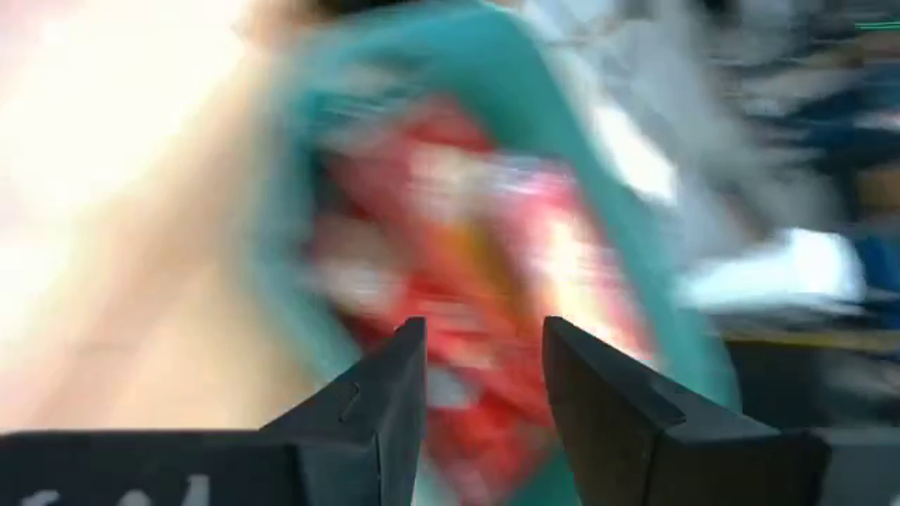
Q1. Are you pointing at the blurred bags at <464, 253> closely enough that the miss is under 3 cm? Yes or no?
A1. Yes

Q2. In the approach direction, what's the distance between the fingertips and the blurred bags at <464, 253>? Roughly is fine.
A2. 9 cm

